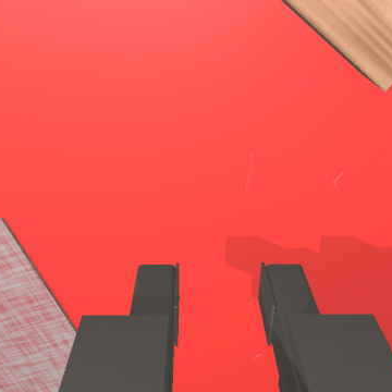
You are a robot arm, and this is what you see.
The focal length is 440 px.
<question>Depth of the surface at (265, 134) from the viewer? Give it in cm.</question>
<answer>approximately 16.7 cm</answer>
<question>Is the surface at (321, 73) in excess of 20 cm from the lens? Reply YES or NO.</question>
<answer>NO</answer>
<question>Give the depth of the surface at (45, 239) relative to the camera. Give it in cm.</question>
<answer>approximately 18.9 cm</answer>
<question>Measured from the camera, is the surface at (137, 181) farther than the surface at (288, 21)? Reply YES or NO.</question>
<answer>YES</answer>
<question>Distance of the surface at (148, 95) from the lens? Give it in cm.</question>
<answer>approximately 15.8 cm</answer>
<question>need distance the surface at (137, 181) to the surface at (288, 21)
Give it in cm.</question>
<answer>approximately 8.2 cm</answer>
